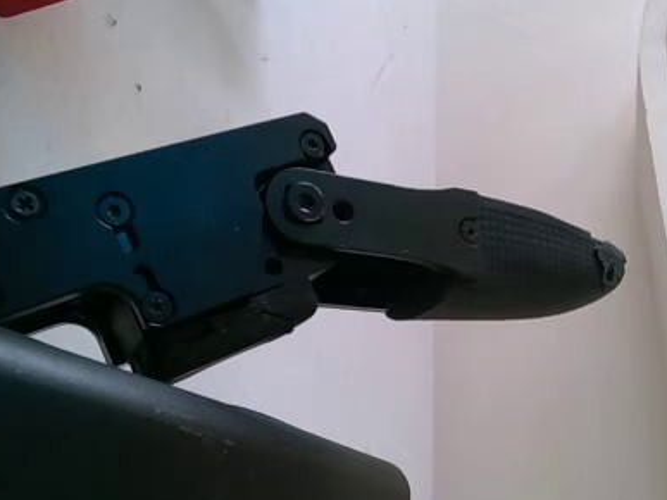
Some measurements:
### So how far is the surface at <476, 142> from the surface at <576, 430>? A rough figure will do.
41 cm

### Which would the camera see as farther away: the surface at <576, 430> or the surface at <562, 147>?
The surface at <562, 147>

### How much distance separates the camera from the surface at <376, 404>? A rough figure will do.
51 cm

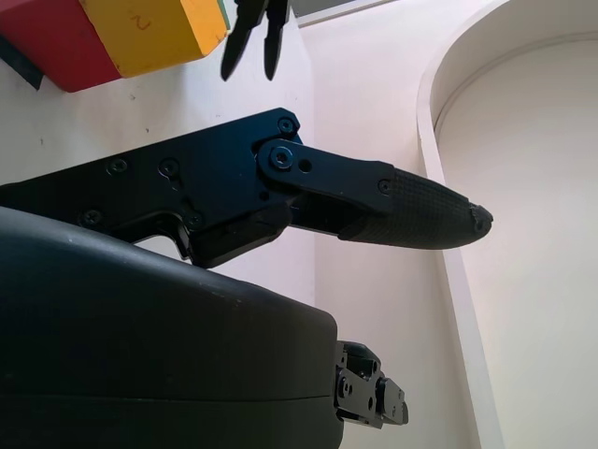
### So how far is the surface at <110, 74> from the surface at <449, 129>? A rough figure will do.
105 cm

### Which would the camera see as farther away: the surface at <86, 21> or the surface at <320, 102>?
The surface at <320, 102>

### How much distance separates the camera from the surface at <65, 66>? A rough figure will do.
20 cm

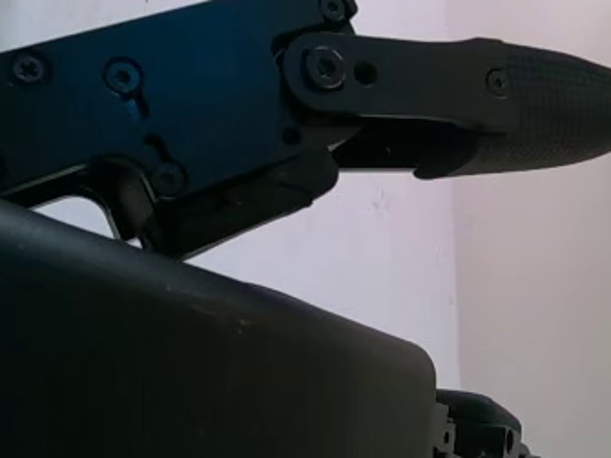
### So how far is the surface at <487, 280> from the surface at <148, 179>? A rough figure will do.
73 cm

### Which would the camera see as farther away: the surface at <487, 280> or the surface at <281, 101>?
The surface at <487, 280>

### How much distance separates the camera from the surface at <148, 179>? A rough figure will do.
9 cm

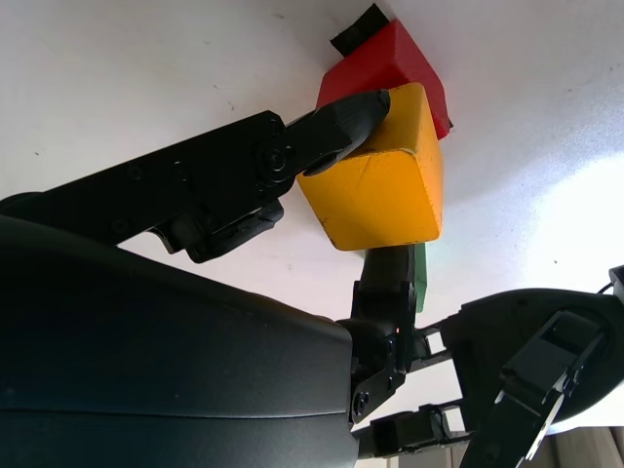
### So how far is the surface at <577, 241> from the surface at <469, 78>? A rough figure will do.
16 cm

### Which would the camera see as farther away: the surface at <577, 241> or the surface at <539, 112>?
The surface at <577, 241>

### How much distance separates the camera from the surface at <103, 295>? A rough figure will do.
5 cm

